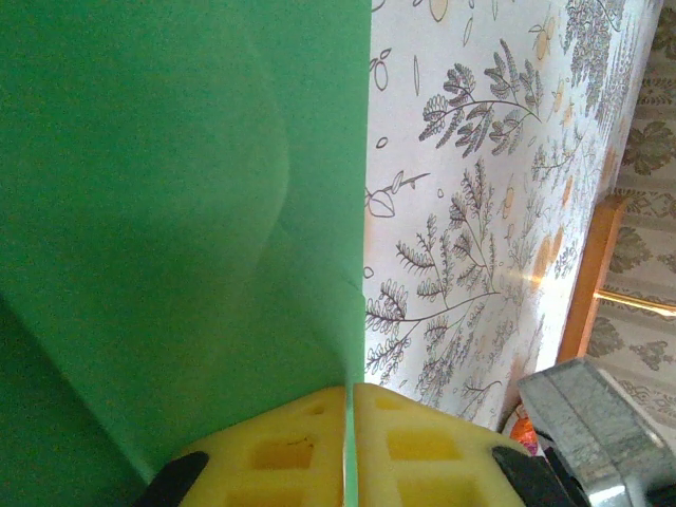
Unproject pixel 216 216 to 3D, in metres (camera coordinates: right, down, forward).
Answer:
(-0.019, -0.006, 0.062)

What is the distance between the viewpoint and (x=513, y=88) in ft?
0.48

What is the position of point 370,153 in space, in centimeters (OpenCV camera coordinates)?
(0.6, -2.1, 8.8)

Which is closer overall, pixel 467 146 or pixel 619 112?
pixel 467 146

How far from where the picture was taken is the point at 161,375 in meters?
0.06

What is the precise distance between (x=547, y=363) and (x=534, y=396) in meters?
0.32

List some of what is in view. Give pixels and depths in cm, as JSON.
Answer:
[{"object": "green sheet", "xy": [169, 212], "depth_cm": 5.7}]

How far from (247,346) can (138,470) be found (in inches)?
0.97

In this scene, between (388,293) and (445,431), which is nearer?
(445,431)

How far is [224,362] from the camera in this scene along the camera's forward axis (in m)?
0.07

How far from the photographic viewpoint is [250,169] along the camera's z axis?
6.5 cm

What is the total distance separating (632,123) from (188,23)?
0.65m

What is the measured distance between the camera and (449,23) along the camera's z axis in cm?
10.1

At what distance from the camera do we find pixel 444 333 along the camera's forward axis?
150 mm

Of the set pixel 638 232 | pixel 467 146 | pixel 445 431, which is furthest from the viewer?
pixel 638 232

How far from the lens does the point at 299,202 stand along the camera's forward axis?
0.07m

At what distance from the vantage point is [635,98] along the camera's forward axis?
18.17 inches
